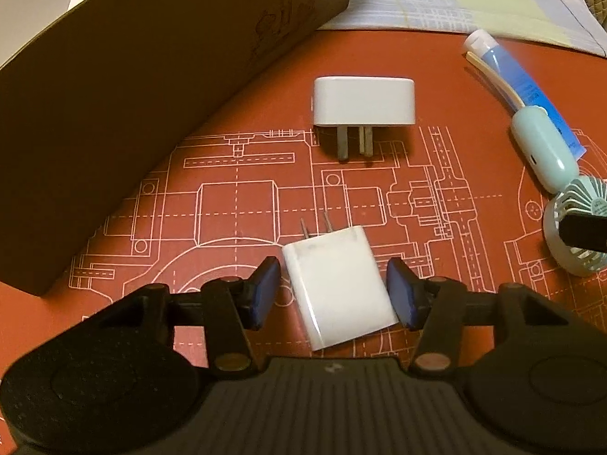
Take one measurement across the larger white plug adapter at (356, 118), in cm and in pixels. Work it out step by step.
Actual span ≈ 5.6 cm
Endpoints: (313, 118), (415, 118)
Span in the image = 415 − 313 = 102 px
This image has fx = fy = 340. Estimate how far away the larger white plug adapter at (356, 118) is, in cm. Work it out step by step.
Distance = focal length × actual span ÷ span in the image = 340 × 5.6 ÷ 102 = 18.7 cm
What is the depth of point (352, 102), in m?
0.175
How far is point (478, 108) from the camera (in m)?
0.246
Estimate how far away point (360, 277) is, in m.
0.143
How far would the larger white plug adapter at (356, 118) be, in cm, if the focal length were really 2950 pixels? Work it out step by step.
Distance = focal length × actual span ÷ span in the image = 2950 × 5.6 ÷ 102 = 162.0 cm
